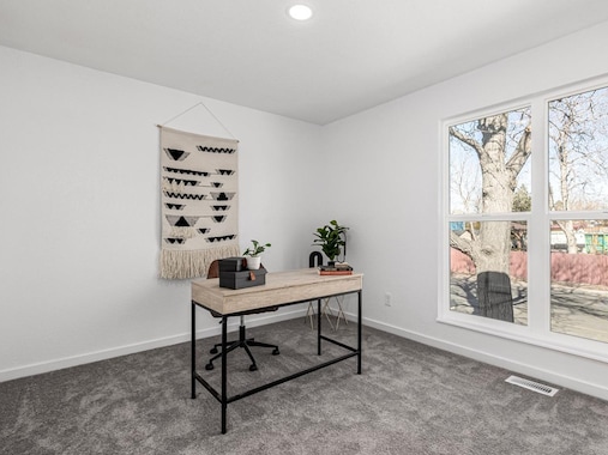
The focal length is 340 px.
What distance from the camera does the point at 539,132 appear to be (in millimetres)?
2617

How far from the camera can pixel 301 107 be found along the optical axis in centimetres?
404

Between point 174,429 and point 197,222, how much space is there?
2.04 metres

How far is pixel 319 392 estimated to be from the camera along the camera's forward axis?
2.45m

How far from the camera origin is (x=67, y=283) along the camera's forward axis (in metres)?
3.05

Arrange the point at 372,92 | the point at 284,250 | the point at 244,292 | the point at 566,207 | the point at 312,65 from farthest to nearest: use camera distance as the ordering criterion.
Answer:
the point at 284,250
the point at 372,92
the point at 312,65
the point at 566,207
the point at 244,292

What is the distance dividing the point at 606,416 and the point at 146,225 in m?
3.86

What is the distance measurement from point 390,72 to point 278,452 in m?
3.01

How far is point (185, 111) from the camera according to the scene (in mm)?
3639

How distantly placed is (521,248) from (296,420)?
2223mm

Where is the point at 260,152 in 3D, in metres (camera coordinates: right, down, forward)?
(-0.51, -0.91, 4.22)

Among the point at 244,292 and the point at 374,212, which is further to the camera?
the point at 374,212

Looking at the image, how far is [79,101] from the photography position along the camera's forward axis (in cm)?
310

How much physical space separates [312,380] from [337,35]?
2.59 metres

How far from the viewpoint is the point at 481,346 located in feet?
9.54

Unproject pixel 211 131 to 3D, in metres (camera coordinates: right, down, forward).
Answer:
(-0.99, -1.05, 3.82)

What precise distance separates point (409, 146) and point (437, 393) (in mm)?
2350

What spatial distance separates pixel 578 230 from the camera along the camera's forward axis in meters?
2.43

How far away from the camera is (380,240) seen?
3873 millimetres

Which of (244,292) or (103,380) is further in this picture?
(103,380)

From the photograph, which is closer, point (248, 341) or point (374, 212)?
point (248, 341)

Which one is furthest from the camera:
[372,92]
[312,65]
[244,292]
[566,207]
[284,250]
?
[284,250]

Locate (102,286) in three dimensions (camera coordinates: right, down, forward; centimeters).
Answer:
(-178, 53, 320)
